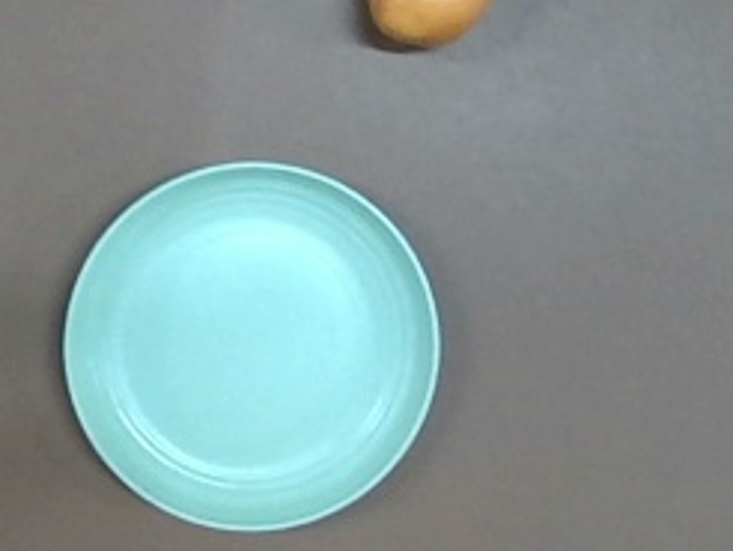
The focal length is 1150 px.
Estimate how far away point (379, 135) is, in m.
0.616
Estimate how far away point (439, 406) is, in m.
0.636
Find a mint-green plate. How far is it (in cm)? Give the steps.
Location: (254, 346)
Edges: (64, 346), (439, 346)
Apparent span = 439 - 64 = 375 px
True span: about 19.8 cm
Distance = focal length * true span / apparent span = 1150 * 19.8 / 375 = 60.7 cm
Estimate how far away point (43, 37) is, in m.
0.611
